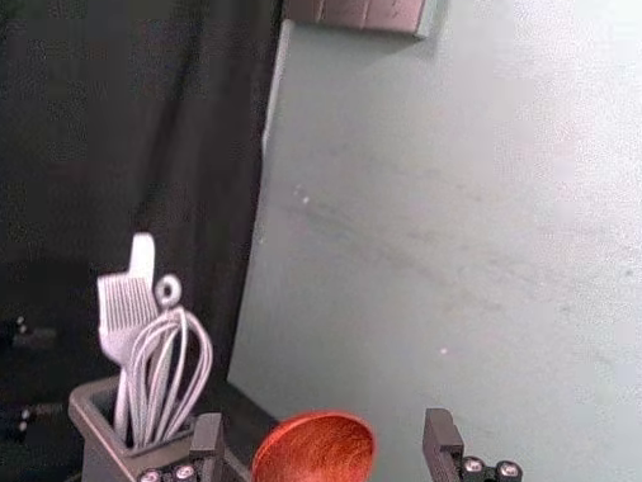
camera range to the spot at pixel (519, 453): 73.6 cm
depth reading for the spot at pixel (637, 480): 64.9 cm
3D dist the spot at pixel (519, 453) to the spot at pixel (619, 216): 36.4 cm
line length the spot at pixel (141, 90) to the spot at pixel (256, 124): 21.2 cm
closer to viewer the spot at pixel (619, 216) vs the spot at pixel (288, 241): the spot at pixel (619, 216)
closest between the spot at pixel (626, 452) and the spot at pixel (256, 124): the spot at pixel (626, 452)
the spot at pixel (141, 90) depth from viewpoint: 79.6 cm
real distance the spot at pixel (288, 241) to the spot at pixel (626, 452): 60.0 cm
